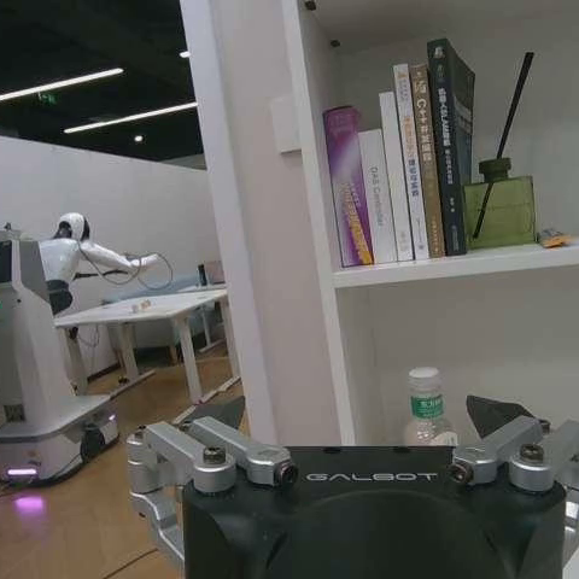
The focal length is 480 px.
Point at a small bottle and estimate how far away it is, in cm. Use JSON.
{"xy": [428, 428], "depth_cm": 60.6}
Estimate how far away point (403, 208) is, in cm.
60.2
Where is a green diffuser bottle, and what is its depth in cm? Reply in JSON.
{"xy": [508, 222], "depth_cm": 63.7}
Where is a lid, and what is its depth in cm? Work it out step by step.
Location: (422, 379)
Edge pixels: (409, 378), (439, 378)
Apparent size = 439 − 409 = 30 px
Real size ≈ 3.8 cm
Distance = focal length × real size ÷ apparent size = 480 × 3.8 ÷ 30 = 60.8 cm
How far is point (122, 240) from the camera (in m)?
4.89
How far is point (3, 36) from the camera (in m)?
5.33
